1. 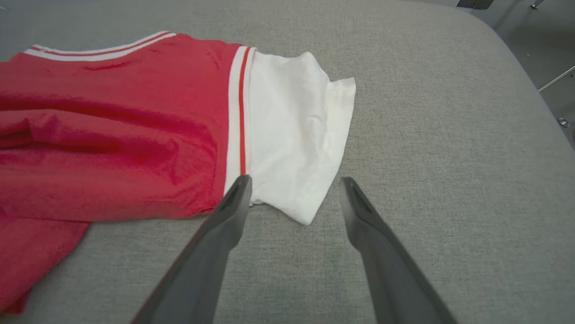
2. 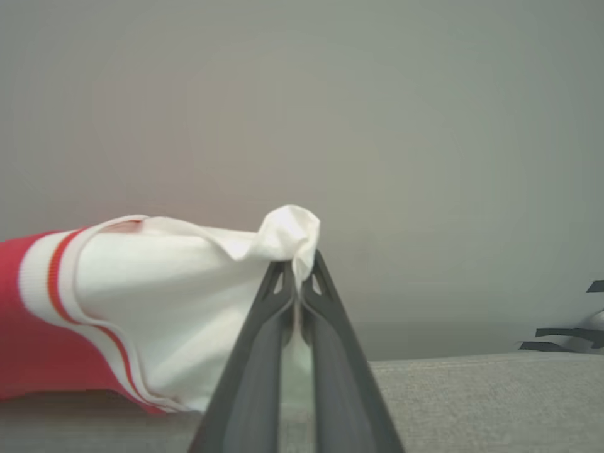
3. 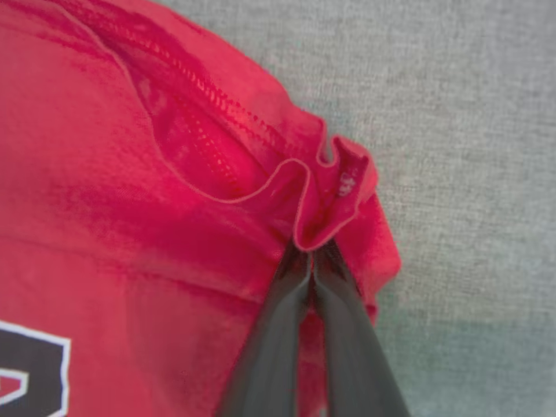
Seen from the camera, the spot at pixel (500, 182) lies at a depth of 7.6 cm.
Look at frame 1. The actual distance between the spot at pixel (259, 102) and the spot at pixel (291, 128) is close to 3.5 cm.
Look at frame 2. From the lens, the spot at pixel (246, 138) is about 25.6 cm away.
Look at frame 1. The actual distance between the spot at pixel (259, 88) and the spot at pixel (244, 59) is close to 3.5 cm.
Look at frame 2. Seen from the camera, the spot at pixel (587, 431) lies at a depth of 18.9 cm.
